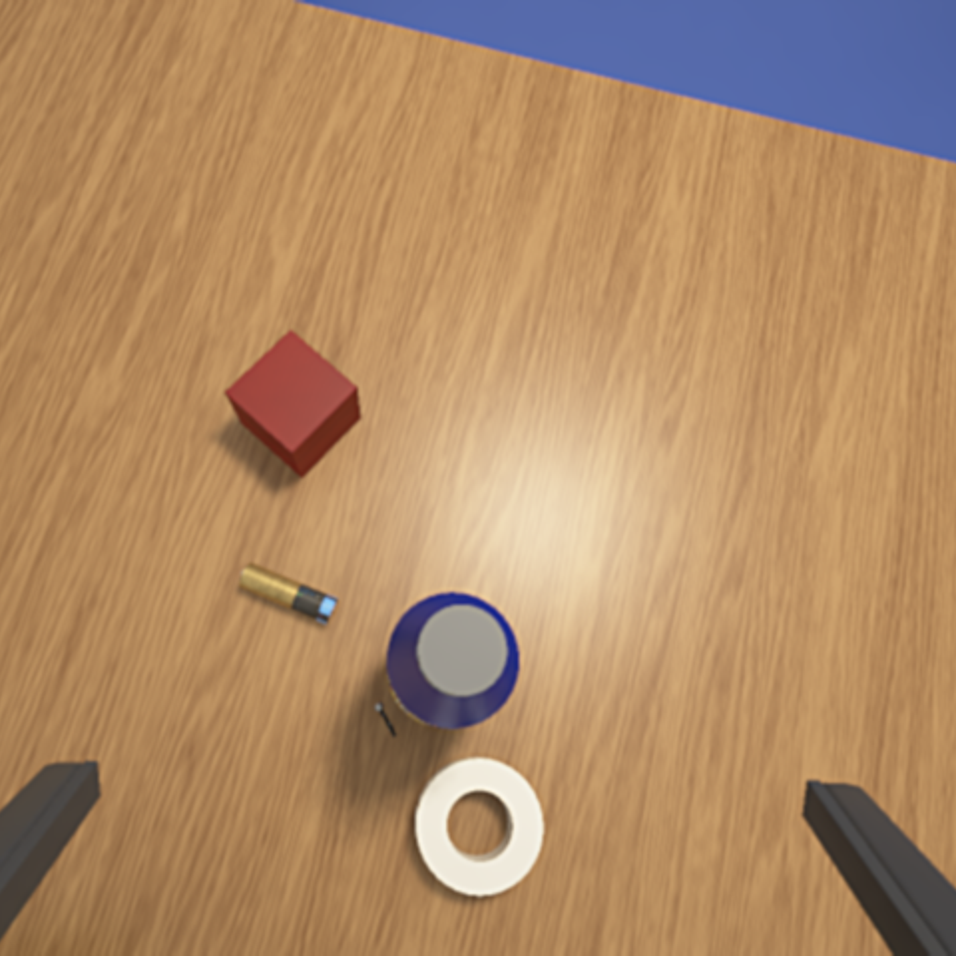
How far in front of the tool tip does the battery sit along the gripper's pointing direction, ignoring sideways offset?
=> 0.287 metres
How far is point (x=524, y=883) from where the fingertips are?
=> 0.321 metres
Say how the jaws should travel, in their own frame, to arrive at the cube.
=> 0.079 metres left, then 0.015 metres up, then 0.302 metres forward
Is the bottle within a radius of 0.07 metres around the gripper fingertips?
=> no
